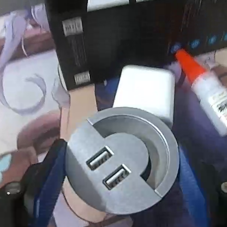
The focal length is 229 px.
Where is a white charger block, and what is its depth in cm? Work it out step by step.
Position in the image: (146, 92)
Edge pixels: (119, 82), (174, 98)
Span in pixels = sqrt((174 - 119)^2 + (98 - 82)^2) = 57 px
Physical span: about 4.1 cm
Depth = focal length * physical span / span in pixels = 229 * 4.1 / 57 = 16.5 cm
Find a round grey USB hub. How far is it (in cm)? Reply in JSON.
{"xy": [121, 160], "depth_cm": 10.8}
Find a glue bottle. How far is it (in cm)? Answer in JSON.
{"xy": [212, 93], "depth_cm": 16.7}
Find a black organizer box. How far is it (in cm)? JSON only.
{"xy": [146, 38], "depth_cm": 17.9}
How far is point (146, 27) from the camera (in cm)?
17.1
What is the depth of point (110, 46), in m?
0.17
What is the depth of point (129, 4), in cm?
15.0
